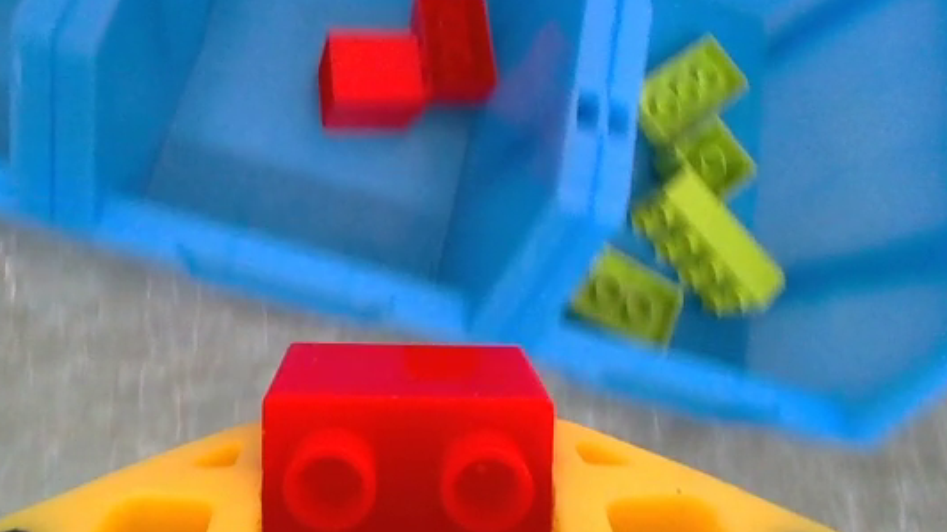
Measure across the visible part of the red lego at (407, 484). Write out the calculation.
Real span ≈ 2.8 cm
Endpoints: (262, 484), (550, 484)
Span in pixels = 550 - 262 = 288 px
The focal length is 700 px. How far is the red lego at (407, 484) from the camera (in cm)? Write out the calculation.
Depth = focal length × real span / span in pixels = 700 × 2.8 / 288 = 6.8 cm
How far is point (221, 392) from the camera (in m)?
0.270
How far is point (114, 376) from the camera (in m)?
0.263
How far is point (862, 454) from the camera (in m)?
0.326
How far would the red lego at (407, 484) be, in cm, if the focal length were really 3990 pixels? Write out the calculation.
Depth = focal length × real span / span in pixels = 3990 × 2.8 / 288 = 38.8 cm
